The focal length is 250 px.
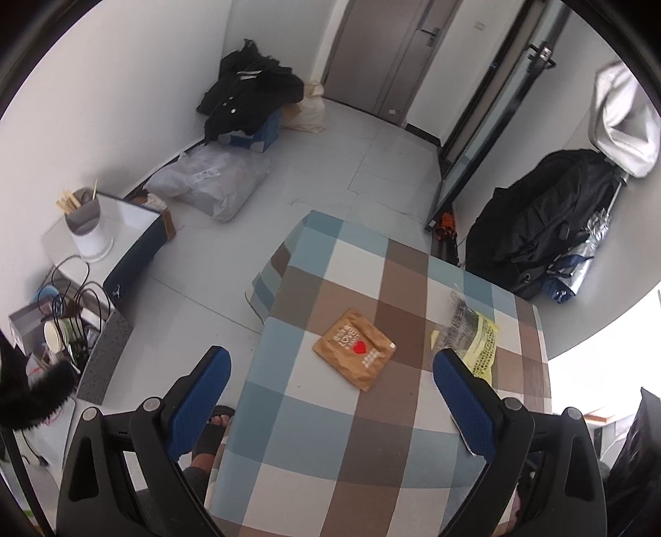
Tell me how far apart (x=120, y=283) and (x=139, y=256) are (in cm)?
8.3

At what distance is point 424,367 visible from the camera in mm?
247

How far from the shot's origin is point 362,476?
0.564ft

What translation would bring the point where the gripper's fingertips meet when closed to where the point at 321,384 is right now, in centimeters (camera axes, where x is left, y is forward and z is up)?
(0.7, 7.9, -5.5)

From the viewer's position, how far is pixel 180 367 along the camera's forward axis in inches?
21.26

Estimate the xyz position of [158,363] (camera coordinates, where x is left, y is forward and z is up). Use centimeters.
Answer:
(44.1, 52.2, -20.9)

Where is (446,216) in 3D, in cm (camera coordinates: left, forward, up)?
(-55.4, 109.0, 31.2)

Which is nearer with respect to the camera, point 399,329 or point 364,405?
point 364,405

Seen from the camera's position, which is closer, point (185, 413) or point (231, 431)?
point (185, 413)

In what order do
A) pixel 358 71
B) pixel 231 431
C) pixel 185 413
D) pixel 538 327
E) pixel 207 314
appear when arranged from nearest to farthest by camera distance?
pixel 185 413 → pixel 231 431 → pixel 538 327 → pixel 207 314 → pixel 358 71

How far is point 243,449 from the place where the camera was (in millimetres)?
161

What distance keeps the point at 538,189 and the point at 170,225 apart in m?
1.019

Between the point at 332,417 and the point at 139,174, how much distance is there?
1012 millimetres

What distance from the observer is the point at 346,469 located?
0.568ft

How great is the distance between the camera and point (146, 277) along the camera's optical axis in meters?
0.627

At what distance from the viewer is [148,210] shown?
52.5cm

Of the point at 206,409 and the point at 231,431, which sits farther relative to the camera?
the point at 231,431

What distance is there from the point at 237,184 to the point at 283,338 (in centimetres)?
74.0

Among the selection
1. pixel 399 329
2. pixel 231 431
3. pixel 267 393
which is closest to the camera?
pixel 231 431

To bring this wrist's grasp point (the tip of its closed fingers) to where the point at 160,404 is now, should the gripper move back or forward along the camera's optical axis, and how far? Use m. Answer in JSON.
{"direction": "back", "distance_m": 0.068}

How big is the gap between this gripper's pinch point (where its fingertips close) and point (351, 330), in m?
0.116

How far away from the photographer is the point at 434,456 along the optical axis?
195 millimetres

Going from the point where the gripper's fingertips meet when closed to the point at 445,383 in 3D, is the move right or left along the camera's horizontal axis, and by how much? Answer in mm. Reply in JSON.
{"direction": "right", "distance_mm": 47}

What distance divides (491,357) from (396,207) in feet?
3.348

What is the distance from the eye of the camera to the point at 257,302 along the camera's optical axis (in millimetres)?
546

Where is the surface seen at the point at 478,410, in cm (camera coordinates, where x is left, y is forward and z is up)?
(-4.7, 6.3, -4.1)

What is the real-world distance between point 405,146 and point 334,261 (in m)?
1.853
